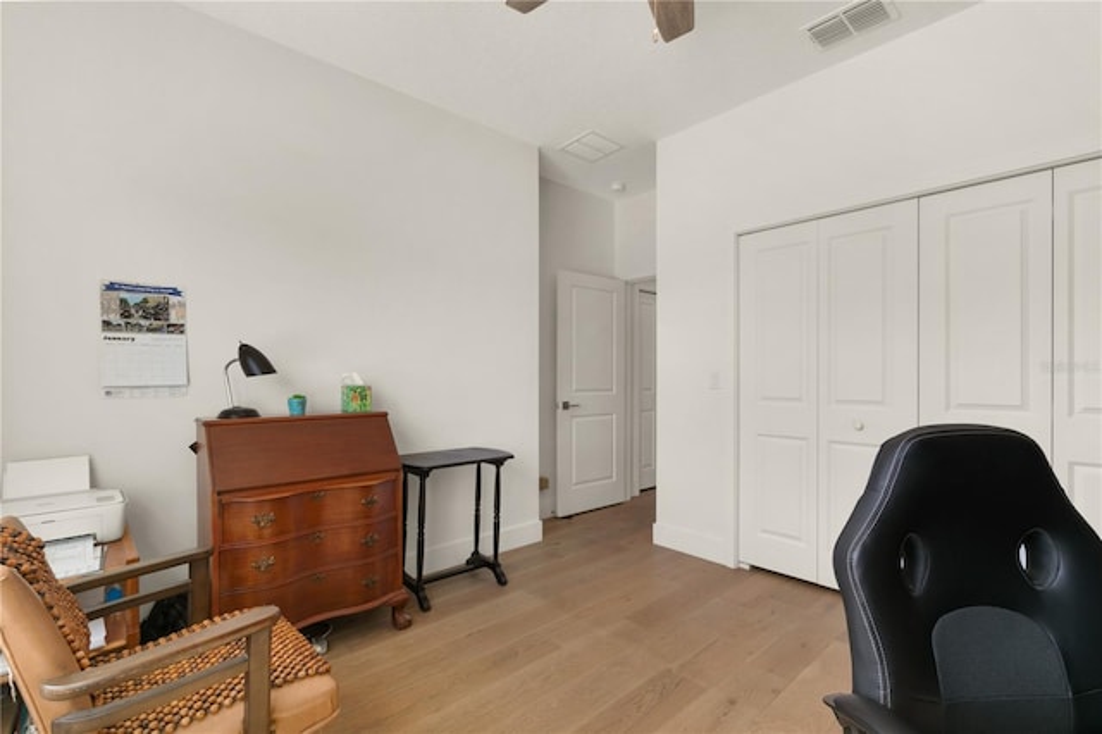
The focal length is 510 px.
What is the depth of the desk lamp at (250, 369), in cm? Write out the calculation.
Opposite edges: (252, 345), (222, 419)
True span ~ 35.2 cm
Apparent span = sqrt((252 - 222)**2 + (419 - 345)**2) = 80 px
Depth = focal length * true span / apparent span = 510 * 35.2 / 80 = 224.4 cm
